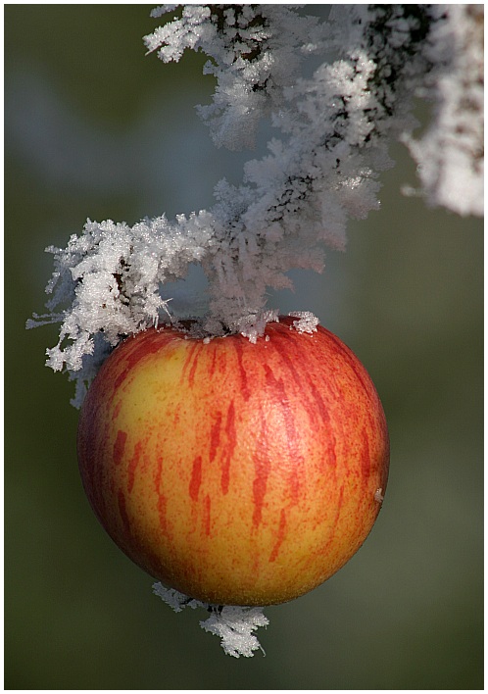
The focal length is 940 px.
**Question:** teleop here, will the apple at (236, 458) fit between the pads at 50mm open? True or false?
**Answer:** False

**Question:** Find the distance between the apple at (236, 458) and the camera. [millimetres] Leave out the unit.
**Answer:** 201

